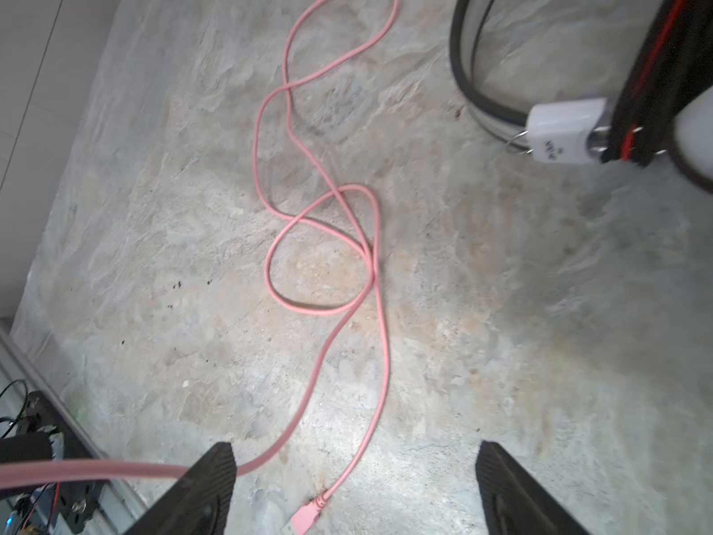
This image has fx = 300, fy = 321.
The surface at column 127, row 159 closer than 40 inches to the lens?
Yes
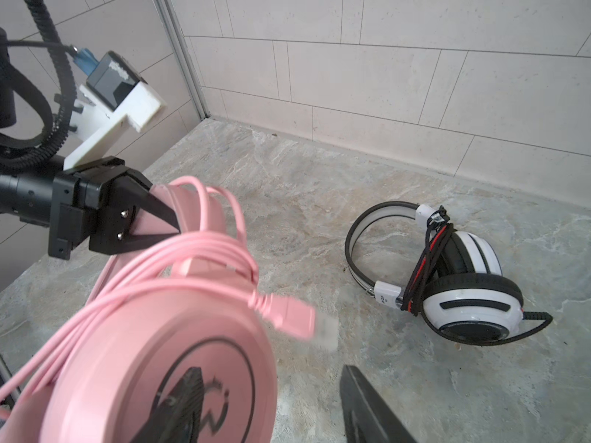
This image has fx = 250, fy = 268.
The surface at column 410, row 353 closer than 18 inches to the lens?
Yes
